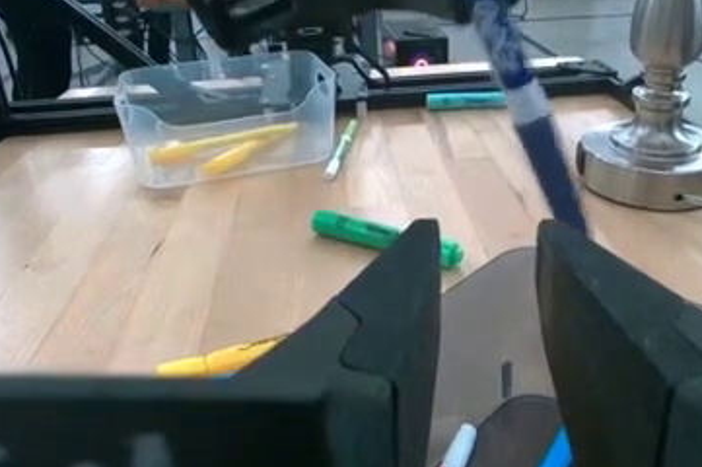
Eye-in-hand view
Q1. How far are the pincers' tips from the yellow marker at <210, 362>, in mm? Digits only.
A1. 273

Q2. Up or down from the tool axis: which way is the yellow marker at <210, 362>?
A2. down

